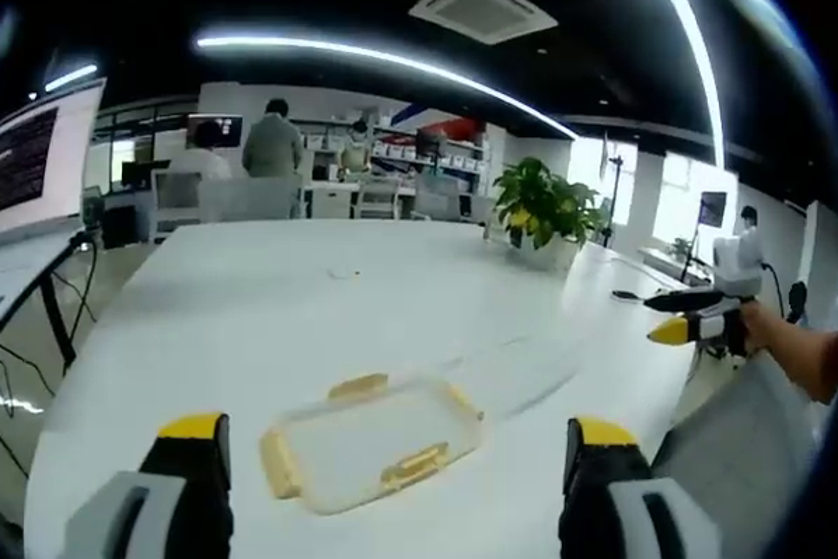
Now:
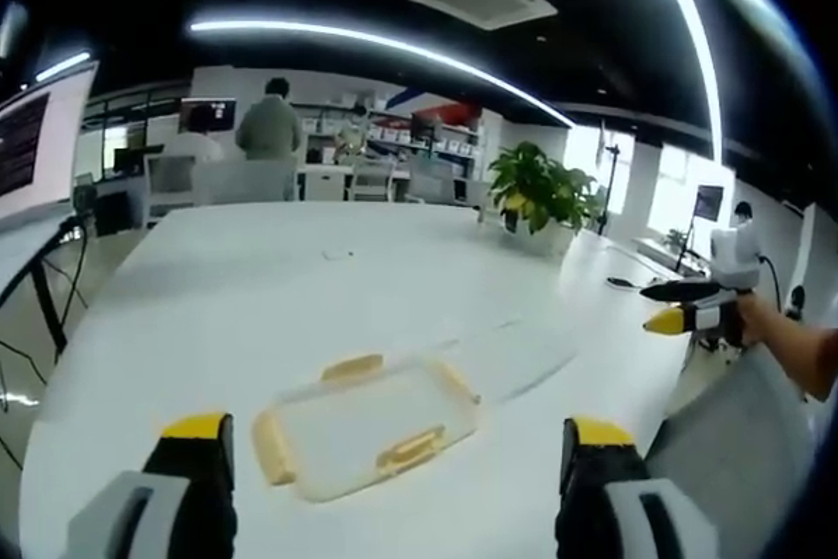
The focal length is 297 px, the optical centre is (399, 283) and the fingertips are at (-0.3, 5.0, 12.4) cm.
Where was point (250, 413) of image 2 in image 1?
[256, 430]
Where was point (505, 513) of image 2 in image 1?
[507, 525]
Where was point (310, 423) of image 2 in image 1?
[316, 439]
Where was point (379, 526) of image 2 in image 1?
[383, 538]
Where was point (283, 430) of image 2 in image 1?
[289, 446]
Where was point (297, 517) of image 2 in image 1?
[303, 528]
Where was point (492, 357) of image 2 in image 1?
[496, 374]
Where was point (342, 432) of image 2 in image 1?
[348, 448]
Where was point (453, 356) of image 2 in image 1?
[457, 375]
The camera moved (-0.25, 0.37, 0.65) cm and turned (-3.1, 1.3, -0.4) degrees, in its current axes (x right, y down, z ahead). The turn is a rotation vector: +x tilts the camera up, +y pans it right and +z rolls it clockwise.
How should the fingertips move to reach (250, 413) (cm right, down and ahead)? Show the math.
In image 1: (256, 430)
Lens distortion: too large to triangulate
Depth ≈ 21.7 cm
Right of the camera ≈ -13.0 cm
Down from the camera ≈ 11.4 cm
Offset = (right, down, depth) - fingertips = (-13.0, 11.4, 21.7) - (-0.3, 5.0, 12.4) = (-12.7, 6.4, 9.3) cm
Between the fingers? no
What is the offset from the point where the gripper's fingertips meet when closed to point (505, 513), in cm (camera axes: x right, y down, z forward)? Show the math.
In image 1: (507, 525)
Lens distortion: too large to triangulate
Depth ≈ 16.0 cm
Right of the camera ≈ 7.9 cm
Down from the camera ≈ 17.1 cm
Offset = (right, down, depth) - fingertips = (7.9, 17.1, 16.0) - (-0.3, 5.0, 12.4) = (8.2, 12.1, 3.6) cm
Between the fingers? no
